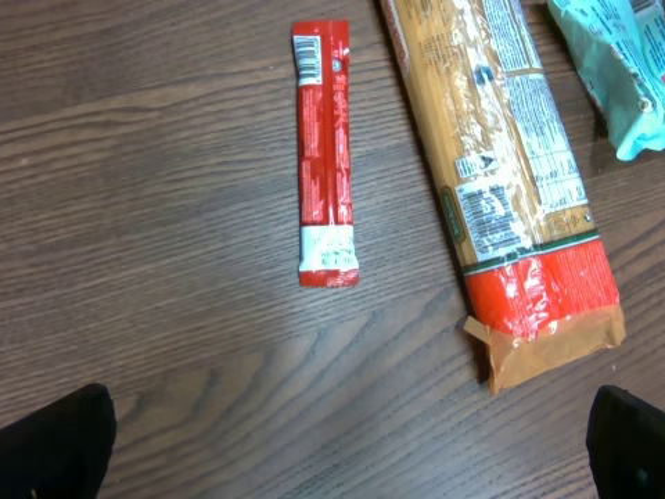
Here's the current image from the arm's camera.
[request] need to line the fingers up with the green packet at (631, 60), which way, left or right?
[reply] Right
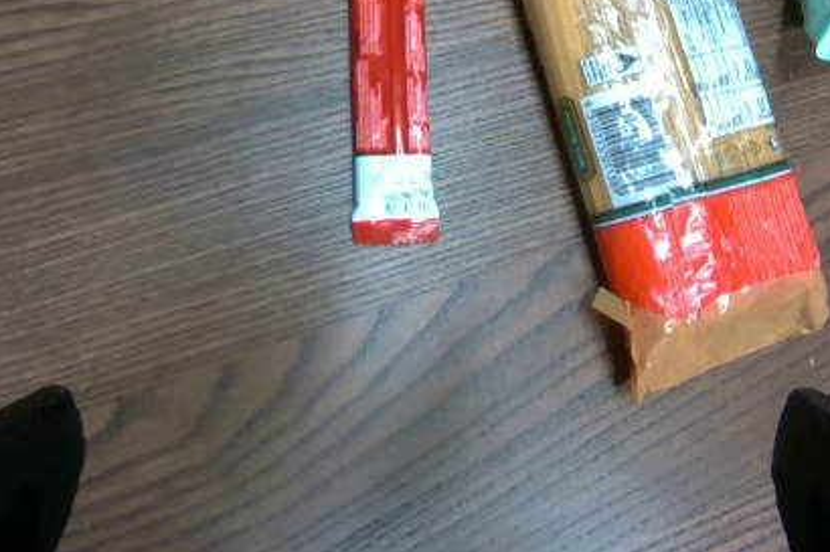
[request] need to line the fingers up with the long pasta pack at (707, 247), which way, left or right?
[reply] Right
